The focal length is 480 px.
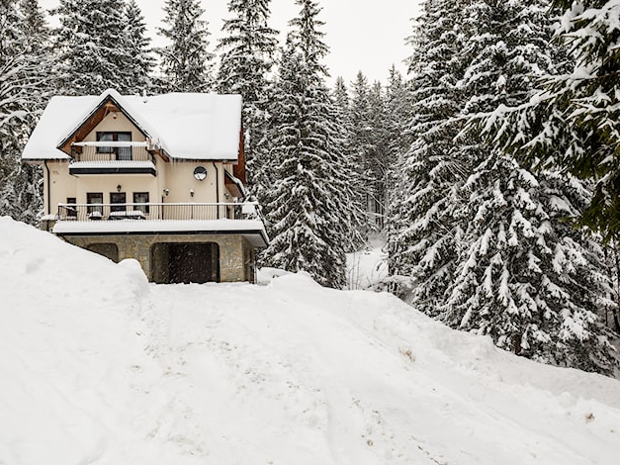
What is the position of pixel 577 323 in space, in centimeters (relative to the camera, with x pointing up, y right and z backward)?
(-270, 799, -1479)

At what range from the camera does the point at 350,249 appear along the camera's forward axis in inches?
1474

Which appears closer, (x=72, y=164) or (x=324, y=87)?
(x=72, y=164)

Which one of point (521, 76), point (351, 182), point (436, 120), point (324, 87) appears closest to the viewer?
point (521, 76)

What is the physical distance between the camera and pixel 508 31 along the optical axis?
53.7 feet

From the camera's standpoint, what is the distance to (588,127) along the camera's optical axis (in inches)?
263

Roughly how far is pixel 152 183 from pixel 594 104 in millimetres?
18955

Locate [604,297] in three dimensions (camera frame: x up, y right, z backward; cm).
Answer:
(-204, 927, -1564)

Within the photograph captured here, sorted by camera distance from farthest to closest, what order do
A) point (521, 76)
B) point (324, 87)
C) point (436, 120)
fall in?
1. point (324, 87)
2. point (436, 120)
3. point (521, 76)

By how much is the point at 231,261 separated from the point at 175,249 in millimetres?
7340

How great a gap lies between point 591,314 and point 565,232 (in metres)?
2.62

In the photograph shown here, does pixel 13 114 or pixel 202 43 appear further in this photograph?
pixel 202 43

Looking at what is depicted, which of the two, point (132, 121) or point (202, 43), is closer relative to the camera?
point (132, 121)

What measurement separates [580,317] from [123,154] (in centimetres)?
1904

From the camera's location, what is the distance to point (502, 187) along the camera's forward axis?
1633 centimetres

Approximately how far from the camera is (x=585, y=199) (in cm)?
1528

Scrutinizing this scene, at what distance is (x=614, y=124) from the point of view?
6.06 meters

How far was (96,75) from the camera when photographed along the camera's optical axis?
92.7 ft

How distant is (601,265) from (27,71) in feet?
83.3

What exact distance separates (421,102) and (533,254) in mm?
8141

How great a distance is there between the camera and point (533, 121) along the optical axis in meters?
7.66

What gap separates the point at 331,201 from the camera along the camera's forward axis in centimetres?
2662

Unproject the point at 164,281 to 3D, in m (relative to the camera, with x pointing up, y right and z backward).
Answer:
(-2.44, -7.27, -23.81)
